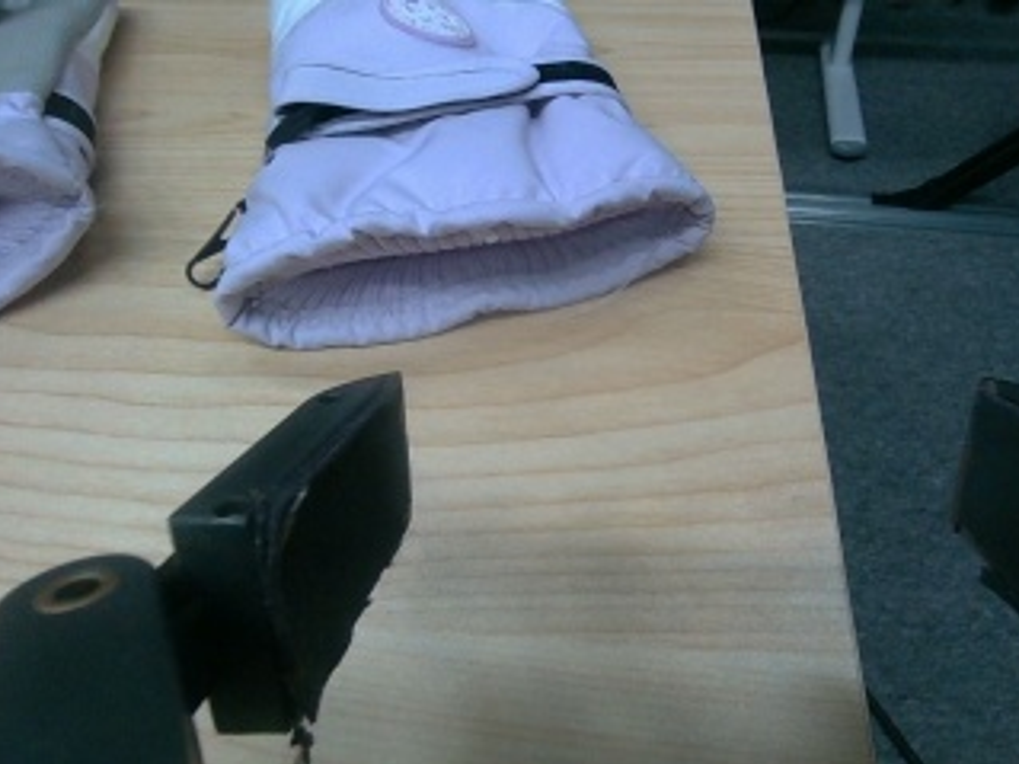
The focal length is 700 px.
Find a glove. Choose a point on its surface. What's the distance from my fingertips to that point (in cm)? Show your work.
Where the fingertips would meet: at (667, 423), depth ≈ 11.2 cm
Glove: at (464, 193), depth ≈ 15.9 cm
Forward = object depth − fingertip depth = 15.9 − 11.2 = 4.7 cm
Right of the fingertips ≈ -4.2 cm
Down from the fingertips ≈ -5.0 cm
Total distance = √(forward² + right² + down²) = √(4.7² + (-4.2)² + (-5.0)²) = 8.0 cm
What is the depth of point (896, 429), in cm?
95.5
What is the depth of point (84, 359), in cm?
16.9
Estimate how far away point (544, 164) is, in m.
0.17
